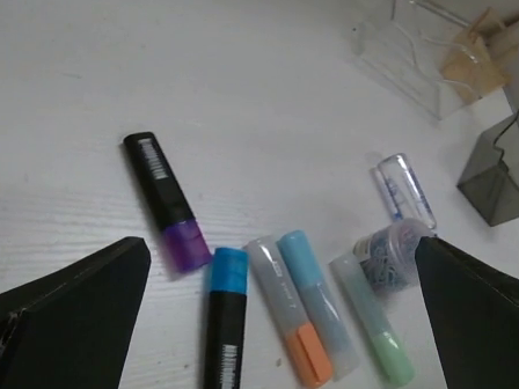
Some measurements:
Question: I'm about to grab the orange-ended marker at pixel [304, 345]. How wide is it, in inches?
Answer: 0.9 in

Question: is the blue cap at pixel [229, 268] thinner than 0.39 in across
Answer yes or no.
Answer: no

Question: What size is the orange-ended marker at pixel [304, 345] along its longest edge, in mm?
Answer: 116 mm

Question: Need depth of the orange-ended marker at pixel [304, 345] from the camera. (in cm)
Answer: 32.9 cm

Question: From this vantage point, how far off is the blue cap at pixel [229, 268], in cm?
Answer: 31.7 cm

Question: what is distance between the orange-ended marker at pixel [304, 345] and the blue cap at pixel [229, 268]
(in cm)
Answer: 7.9 cm

